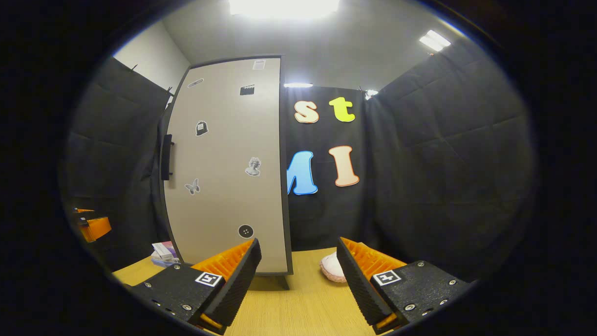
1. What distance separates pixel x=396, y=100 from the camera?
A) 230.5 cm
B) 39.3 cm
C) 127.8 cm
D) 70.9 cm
D) 70.9 cm
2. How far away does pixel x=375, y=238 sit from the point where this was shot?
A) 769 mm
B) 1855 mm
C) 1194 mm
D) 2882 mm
A) 769 mm
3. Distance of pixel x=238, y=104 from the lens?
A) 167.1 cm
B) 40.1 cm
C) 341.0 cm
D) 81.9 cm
B) 40.1 cm
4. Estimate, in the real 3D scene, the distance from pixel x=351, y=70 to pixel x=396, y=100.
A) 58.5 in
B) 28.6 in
A) 58.5 in
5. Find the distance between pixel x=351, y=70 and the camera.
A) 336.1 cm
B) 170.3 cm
B) 170.3 cm
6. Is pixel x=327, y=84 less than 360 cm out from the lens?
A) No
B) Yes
B) Yes
